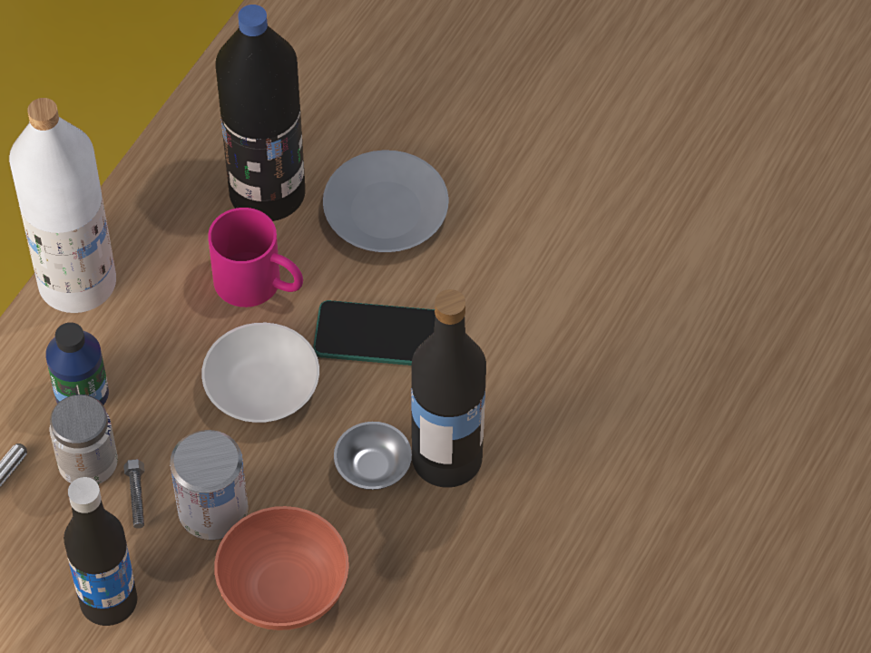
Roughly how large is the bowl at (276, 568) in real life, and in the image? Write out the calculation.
True size ≈ 13.7 cm
Edges: (214, 568), (347, 568)
Size in pixels = 347 - 214 = 133 px
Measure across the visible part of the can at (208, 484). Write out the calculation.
True size ≈ 7.1 cm
Edges: (174, 488), (244, 480)
Size in pixels = √((244 - 174)² + (488 - 480)²) = 70 px
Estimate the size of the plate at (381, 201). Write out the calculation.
True size ≈ 14.1 cm
Edges: (323, 201), (447, 201)
Size in pixels = 447 - 323 = 124 px
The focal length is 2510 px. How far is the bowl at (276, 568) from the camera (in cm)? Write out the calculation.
Depth = focal length × true size / size in pixels = 2510 × 13.7 / 133 = 258.5 cm
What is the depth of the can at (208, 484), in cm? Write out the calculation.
Depth = focal length × true size / size in pixels = 2510 × 7.1 / 70 = 254.6 cm
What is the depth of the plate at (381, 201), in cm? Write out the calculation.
Depth = focal length × true size / size in pixels = 2510 × 14.1 / 124 = 285.4 cm
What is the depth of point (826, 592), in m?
2.61
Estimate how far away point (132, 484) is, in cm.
266.1
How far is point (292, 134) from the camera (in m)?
2.76
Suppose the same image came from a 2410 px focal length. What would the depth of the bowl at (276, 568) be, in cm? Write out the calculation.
Depth = focal length × true size / size in pixels = 2410 × 13.7 / 133 = 248.2 cm
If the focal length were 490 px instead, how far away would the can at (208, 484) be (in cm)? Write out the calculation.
Depth = focal length × true size / size in pixels = 490 × 7.1 / 70 = 49.7 cm
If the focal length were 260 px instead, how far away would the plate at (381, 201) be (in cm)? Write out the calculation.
Depth = focal length × true size / size in pixels = 260 × 14.1 / 124 = 29.6 cm
